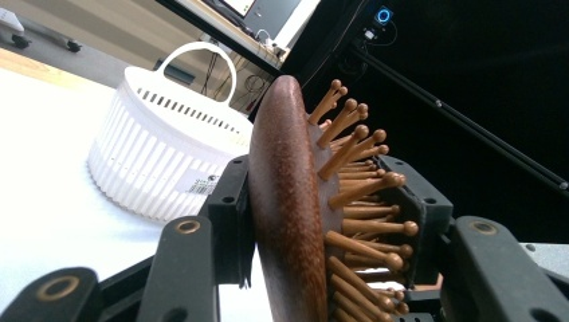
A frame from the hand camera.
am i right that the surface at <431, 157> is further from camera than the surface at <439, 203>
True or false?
true
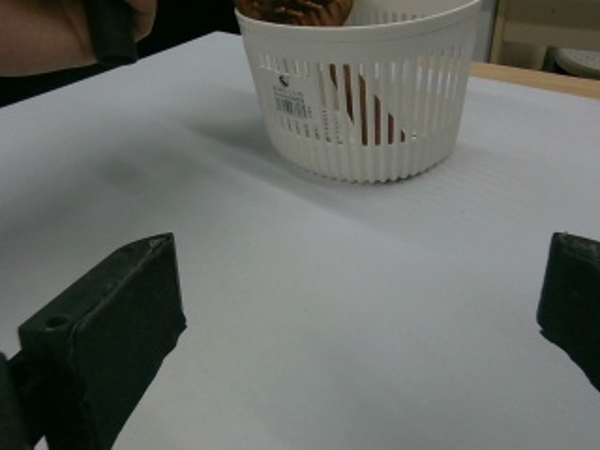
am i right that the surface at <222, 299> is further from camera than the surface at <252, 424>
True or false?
true
